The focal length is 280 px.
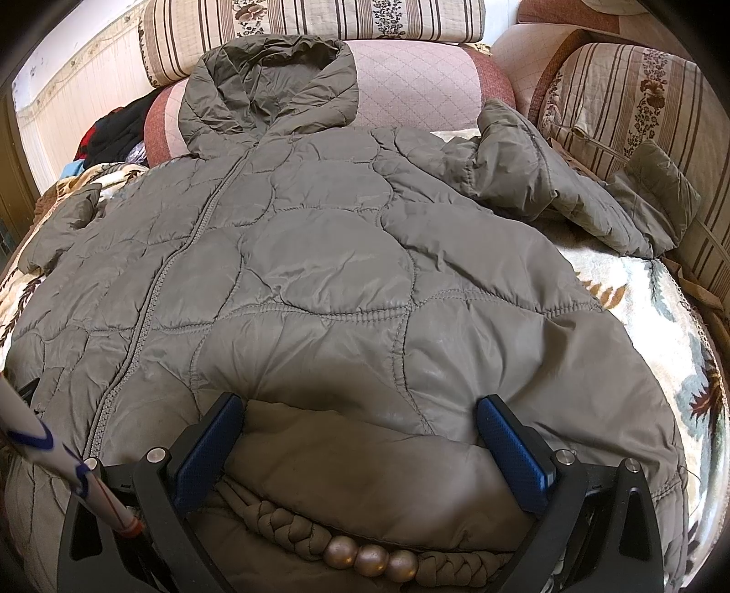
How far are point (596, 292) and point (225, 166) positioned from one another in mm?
386

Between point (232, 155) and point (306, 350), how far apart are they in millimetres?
308

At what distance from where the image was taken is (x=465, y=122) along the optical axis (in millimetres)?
413

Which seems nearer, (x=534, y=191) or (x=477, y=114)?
(x=534, y=191)

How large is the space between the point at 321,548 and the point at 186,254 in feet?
0.609

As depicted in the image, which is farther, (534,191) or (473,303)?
(534,191)

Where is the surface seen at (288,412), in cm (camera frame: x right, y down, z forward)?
(-2.7, 3.6, 9.6)

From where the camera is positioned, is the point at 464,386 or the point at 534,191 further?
the point at 534,191

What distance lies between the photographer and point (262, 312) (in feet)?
0.401

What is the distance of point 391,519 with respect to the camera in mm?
65

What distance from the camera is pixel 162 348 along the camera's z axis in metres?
0.115

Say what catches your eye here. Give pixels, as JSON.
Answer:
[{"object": "braided cord", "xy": [292, 529]}, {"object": "striped cushion", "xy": [629, 105]}]

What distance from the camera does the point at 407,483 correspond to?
7.3 centimetres

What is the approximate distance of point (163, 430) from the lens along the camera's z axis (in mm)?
87

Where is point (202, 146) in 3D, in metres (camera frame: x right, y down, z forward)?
(-0.221, -0.233, 0.293)

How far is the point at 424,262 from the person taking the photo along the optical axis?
130 mm

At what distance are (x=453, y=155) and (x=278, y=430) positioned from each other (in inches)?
9.01

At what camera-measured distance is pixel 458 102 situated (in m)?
0.387
